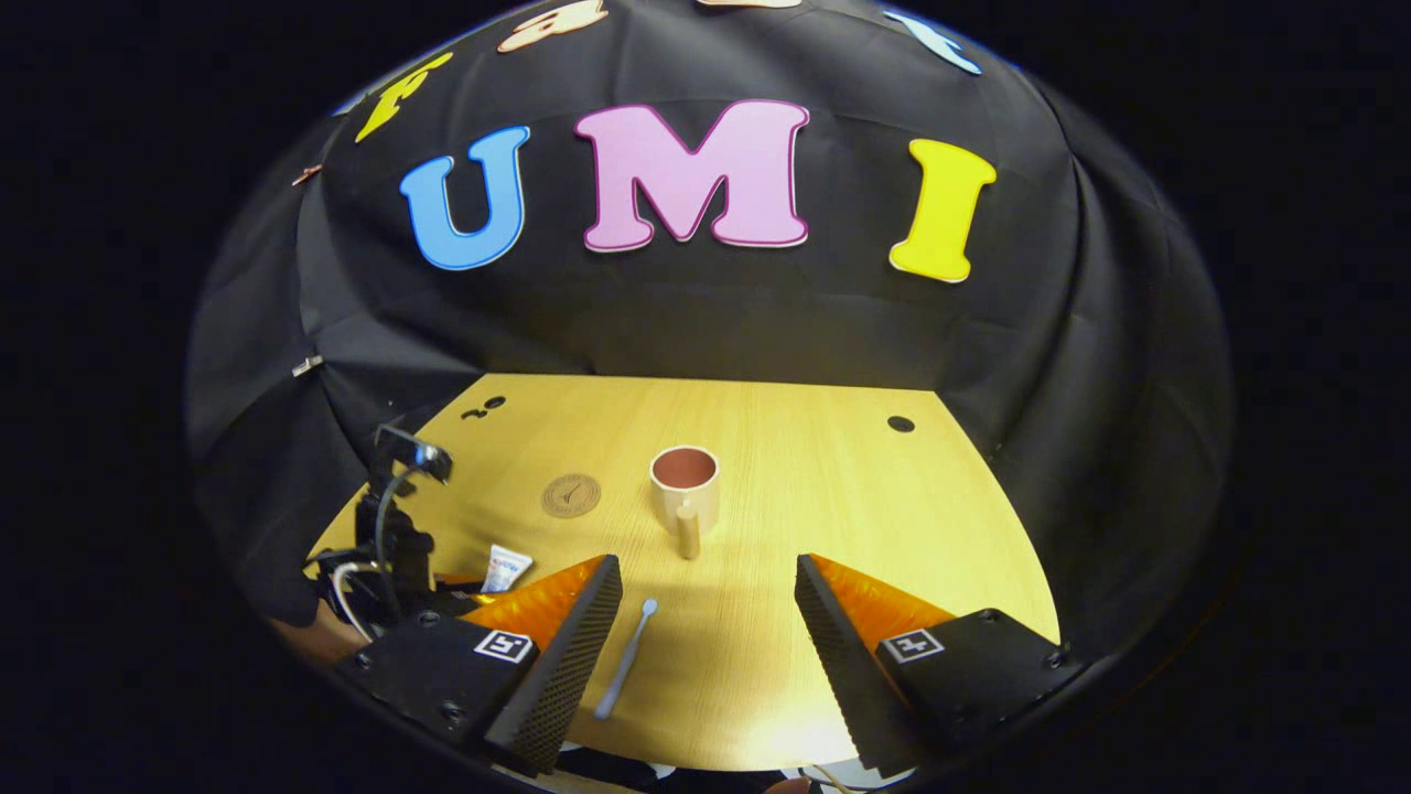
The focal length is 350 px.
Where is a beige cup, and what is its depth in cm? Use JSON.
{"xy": [684, 472], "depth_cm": 42.6}
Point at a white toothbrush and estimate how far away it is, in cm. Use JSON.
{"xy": [648, 604], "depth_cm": 32.2}
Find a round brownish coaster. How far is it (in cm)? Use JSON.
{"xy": [570, 494], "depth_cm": 47.8}
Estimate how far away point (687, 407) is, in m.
0.664
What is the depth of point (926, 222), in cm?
42.5
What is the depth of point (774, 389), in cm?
69.9
